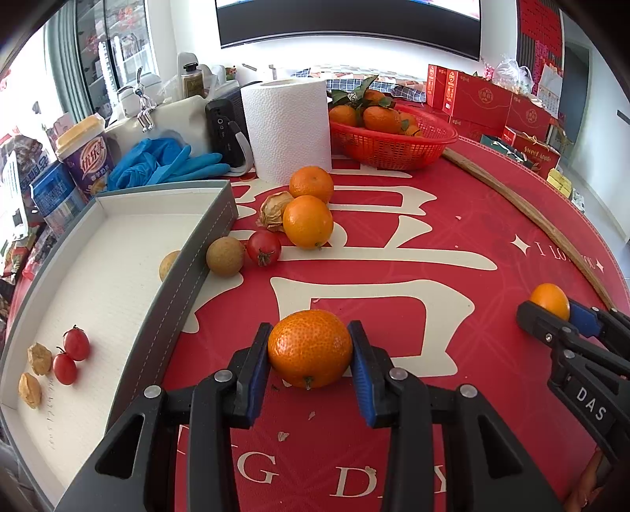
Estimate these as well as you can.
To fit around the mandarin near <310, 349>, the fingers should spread 3.5 centimetres.
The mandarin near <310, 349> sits 9.0 centimetres from the camera.
